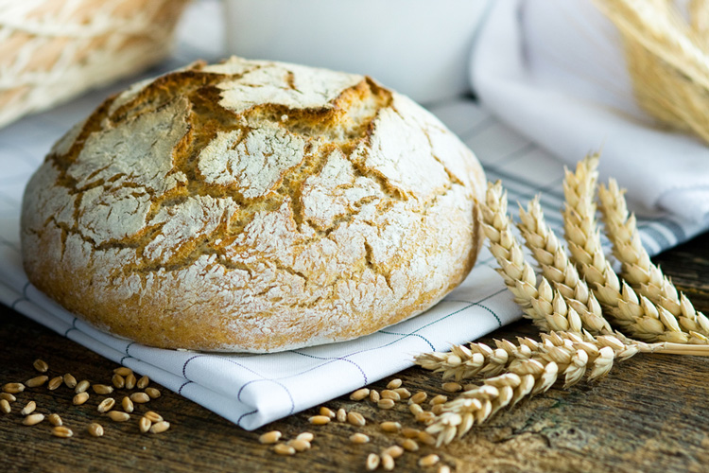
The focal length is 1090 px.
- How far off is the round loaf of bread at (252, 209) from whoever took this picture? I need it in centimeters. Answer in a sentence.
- The range from the camera to the round loaf of bread at (252, 209) is 43.0 cm.
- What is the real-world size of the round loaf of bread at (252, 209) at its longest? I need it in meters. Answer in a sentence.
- Taking its longest dimension, the round loaf of bread at (252, 209) measures about 0.185 m.
